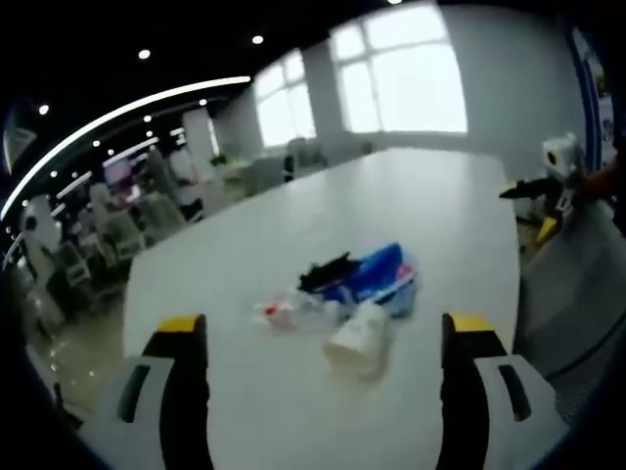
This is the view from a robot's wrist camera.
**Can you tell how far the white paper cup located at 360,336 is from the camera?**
0.219 metres.

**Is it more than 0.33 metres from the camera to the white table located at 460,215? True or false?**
True.

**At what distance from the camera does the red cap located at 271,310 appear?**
0.302 metres.

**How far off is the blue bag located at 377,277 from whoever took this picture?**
0.347 metres.

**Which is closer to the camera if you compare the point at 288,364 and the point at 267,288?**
The point at 288,364.

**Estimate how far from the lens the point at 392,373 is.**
0.214 metres.

